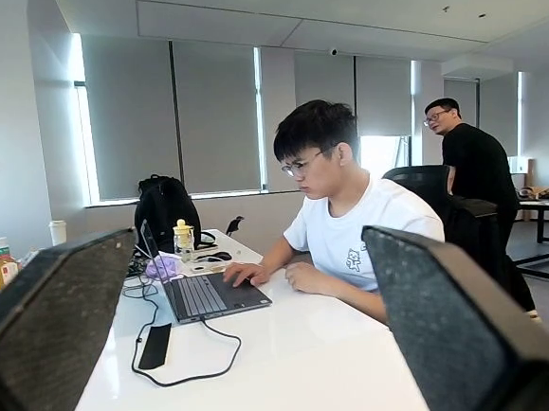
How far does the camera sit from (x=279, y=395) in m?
0.423

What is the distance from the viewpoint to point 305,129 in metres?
0.713

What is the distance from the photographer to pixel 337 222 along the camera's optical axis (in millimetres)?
814

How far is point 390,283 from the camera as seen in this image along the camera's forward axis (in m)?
0.084

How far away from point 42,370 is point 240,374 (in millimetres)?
488

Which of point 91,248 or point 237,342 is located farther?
point 237,342

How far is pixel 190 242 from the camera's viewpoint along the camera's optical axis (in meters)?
1.240

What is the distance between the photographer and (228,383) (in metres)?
0.451

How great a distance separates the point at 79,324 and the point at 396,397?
482 millimetres

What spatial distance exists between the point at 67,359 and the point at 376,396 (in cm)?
47.3

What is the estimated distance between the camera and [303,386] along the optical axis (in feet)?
1.445

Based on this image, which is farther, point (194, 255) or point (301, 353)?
point (194, 255)

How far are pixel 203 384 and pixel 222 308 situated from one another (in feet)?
0.860

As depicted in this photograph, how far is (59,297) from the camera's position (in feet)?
0.196

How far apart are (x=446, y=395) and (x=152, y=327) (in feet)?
2.309

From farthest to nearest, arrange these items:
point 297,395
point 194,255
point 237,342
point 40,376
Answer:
point 194,255 → point 237,342 → point 297,395 → point 40,376

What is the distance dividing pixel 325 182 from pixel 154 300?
1.902 ft

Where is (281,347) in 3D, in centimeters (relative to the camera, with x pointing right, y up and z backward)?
(1.3, -27.5, -54.9)

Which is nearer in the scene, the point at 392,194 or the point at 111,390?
the point at 111,390

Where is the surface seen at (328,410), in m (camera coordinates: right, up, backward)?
(0.075, -0.284, -0.392)

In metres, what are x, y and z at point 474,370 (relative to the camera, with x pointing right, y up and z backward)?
(0.037, -0.030, -0.054)

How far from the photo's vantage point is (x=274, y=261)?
1.015 meters

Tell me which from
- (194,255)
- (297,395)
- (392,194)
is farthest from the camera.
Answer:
(194,255)
